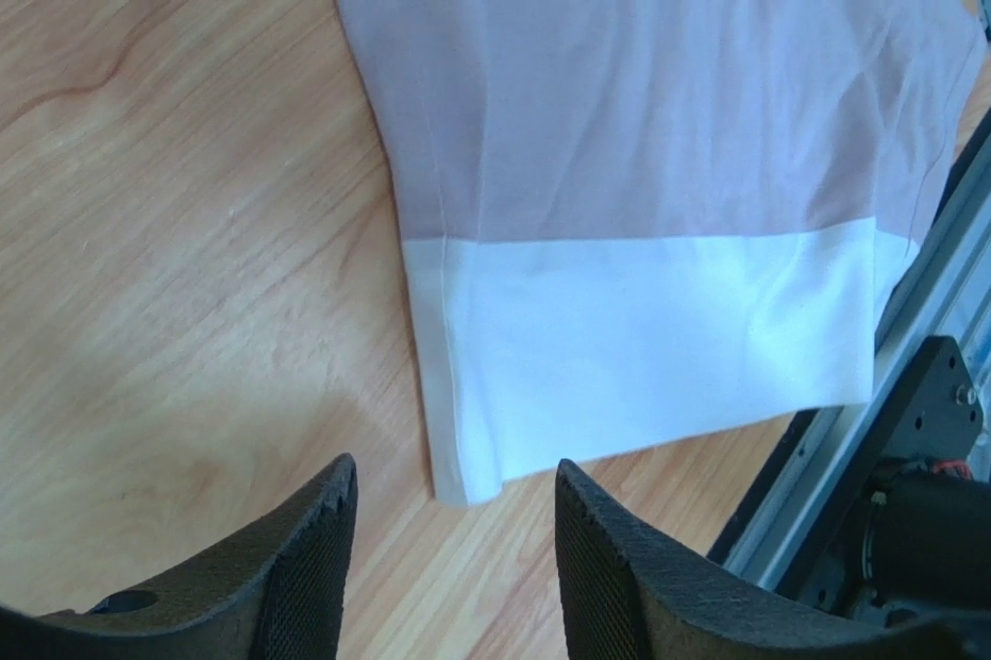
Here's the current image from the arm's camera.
the cloth seen at 667,155 left/right from fingers: Right 0.071 m
forward reach from the fingertips to the cloth seen at 667,155: 0.132 m
